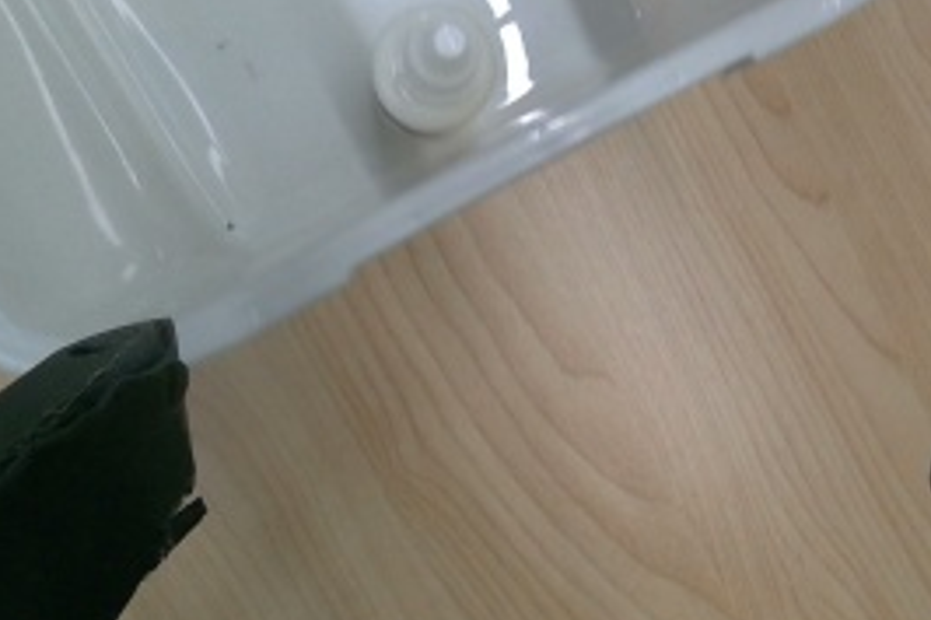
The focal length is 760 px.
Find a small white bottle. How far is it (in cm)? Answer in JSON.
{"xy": [435, 64], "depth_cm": 23.1}
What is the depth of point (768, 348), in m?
0.265
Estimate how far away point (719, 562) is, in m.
0.273
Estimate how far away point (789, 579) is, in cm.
27.8
